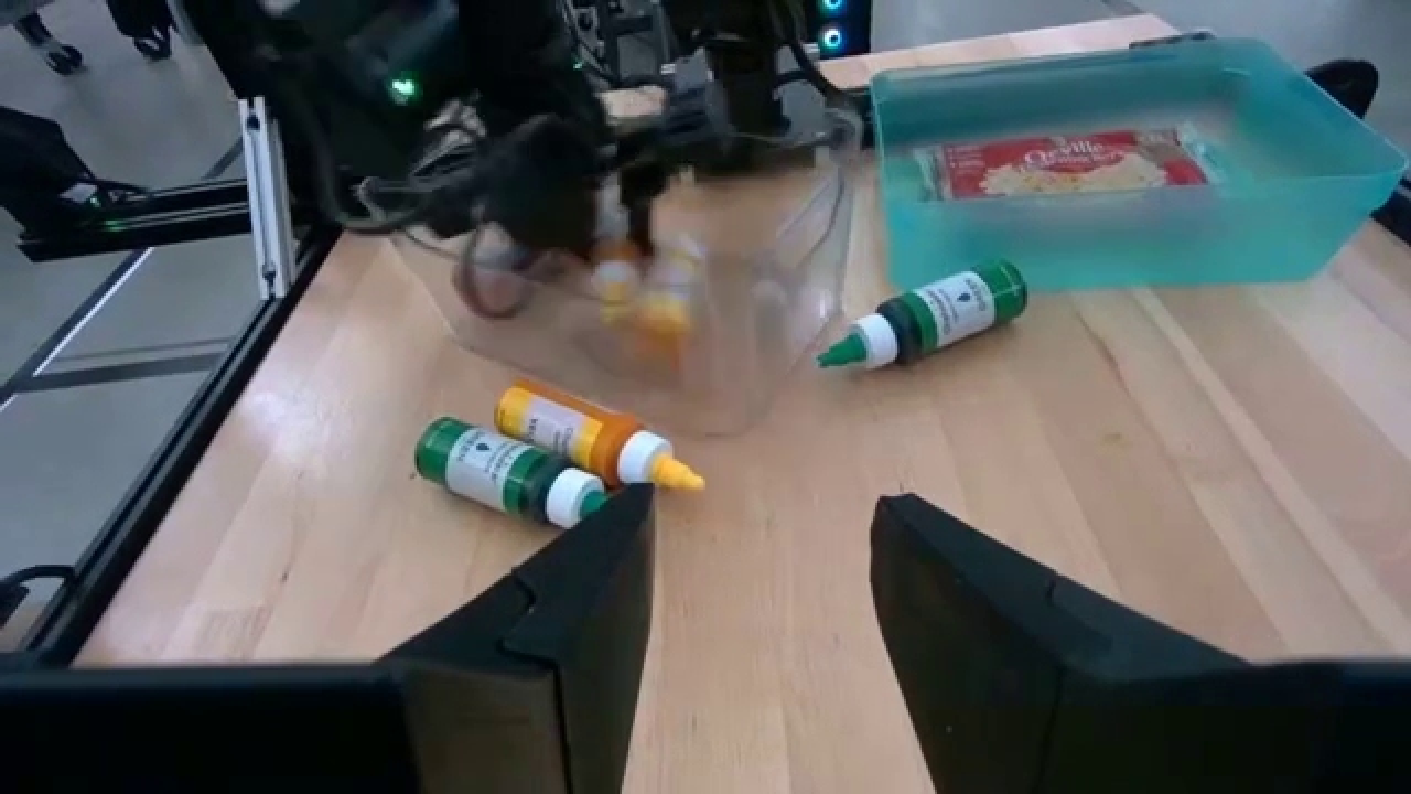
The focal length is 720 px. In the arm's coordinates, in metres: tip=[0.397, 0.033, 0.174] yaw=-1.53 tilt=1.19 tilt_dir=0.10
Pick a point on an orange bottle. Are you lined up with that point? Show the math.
Orange bottle: at (545, 417)
Spot straight below the gripper: below the picture
Error right in the picture ~ -0.113 m
Error up in the picture ~ 0.187 m
Picture right, in the arm's axes = (cos(yaw), sin(yaw)) = (cos(-1.53), sin(-1.53)) = (0.041, -0.999)
Picture up, in the arm's axes = (-sin(yaw), cos(yaw)) = (0.999, 0.041)
Move = error right * picture right + error up * picture up = -0.113 * (0.041, -0.999) + 0.187 * (0.999, 0.041) = (0.182, 0.121) m
Target = tip + move = (0.397, 0.033) + (0.182, 0.121) = (0.579, 0.154) m
Length of the move = sqrt(0.182**2 + 0.121**2) = 0.219 m
Lined up (within 0.02 m)? 0.219 >= 0.02, so no
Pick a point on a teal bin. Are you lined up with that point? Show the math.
Teal bin: at (1154, 228)
Spot straight below the gripper: below the picture
Error right in the picture ~ 0.212 m
Error up in the picture ~ 0.275 m
Picture right, in the arm's axes = (cos(yaw), sin(yaw)) = (cos(-1.53), sin(-1.53)) = (0.041, -0.999)
Picture up, in the arm's axes = (-sin(yaw), cos(yaw)) = (0.999, 0.041)
Move = error right * picture right + error up * picture up = 0.212 * (0.041, -0.999) + 0.275 * (0.999, 0.041) = (0.283, -0.201) m
Target = tip + move = (0.397, 0.033) + (0.283, -0.201) = (0.680, -0.168) m
Length of the move = sqrt(0.283**2 + (-0.201)**2) = 0.347 m
Lined up (within 0.02 m)? 0.347 >= 0.02, so no
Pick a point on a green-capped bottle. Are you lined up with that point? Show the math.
Green-capped bottle: at (957, 307)
Spot straight below the gripper: below the picture
Error right in the picture ~ 0.102 m
Error up in the picture ~ 0.242 m
Picture right, in the arm's axes = (cos(yaw), sin(yaw)) = (cos(-1.53), sin(-1.53)) = (0.041, -0.999)
Picture up, in the arm's axes = (-sin(yaw), cos(yaw)) = (0.999, 0.041)
Move = error right * picture right + error up * picture up = 0.102 * (0.041, -0.999) + 0.242 * (0.999, 0.041) = (0.246, -0.092) m
Target = tip + move = (0.397, 0.033) + (0.246, -0.092) = (0.643, -0.059) m
Length of the move = sqrt(0.246**2 + (-0.092)**2) = 0.263 m
Lined up (within 0.02 m)? 0.263 >= 0.02, so no
